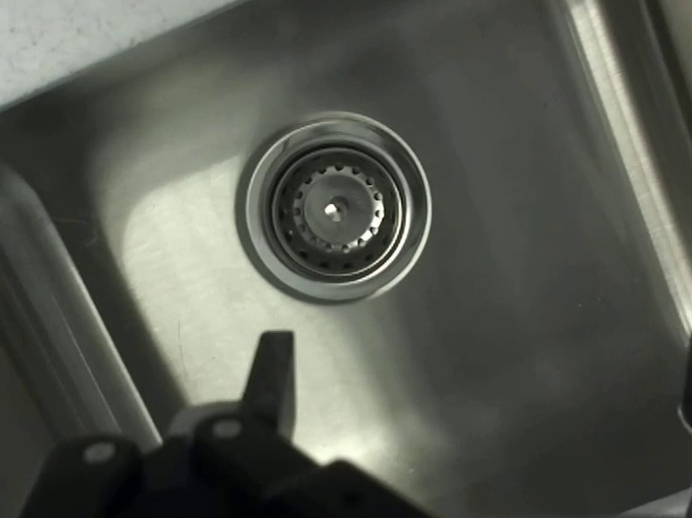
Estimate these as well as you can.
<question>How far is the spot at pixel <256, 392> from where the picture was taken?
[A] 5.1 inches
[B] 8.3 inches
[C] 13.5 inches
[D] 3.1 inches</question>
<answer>A</answer>
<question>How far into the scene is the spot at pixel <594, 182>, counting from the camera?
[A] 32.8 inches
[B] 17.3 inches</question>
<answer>B</answer>
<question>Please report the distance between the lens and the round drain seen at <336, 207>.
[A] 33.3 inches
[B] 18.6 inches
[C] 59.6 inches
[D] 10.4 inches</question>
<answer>B</answer>
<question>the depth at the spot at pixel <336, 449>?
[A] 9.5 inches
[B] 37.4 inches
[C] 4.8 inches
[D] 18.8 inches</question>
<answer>D</answer>
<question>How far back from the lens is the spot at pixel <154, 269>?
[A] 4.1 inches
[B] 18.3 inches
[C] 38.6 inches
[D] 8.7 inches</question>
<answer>B</answer>
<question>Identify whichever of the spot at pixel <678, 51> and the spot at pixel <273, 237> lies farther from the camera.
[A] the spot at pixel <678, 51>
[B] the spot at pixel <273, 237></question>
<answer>B</answer>
